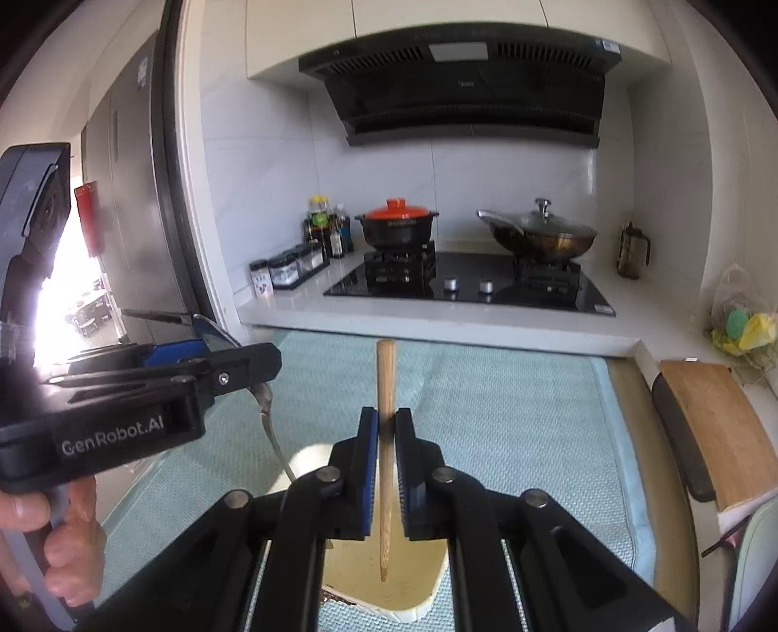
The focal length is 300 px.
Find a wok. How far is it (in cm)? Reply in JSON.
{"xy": [541, 236], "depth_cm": 61.4}
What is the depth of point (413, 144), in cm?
94.0
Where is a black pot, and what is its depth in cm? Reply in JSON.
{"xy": [409, 231], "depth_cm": 80.4}
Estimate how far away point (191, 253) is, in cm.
66.7
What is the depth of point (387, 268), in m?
0.856
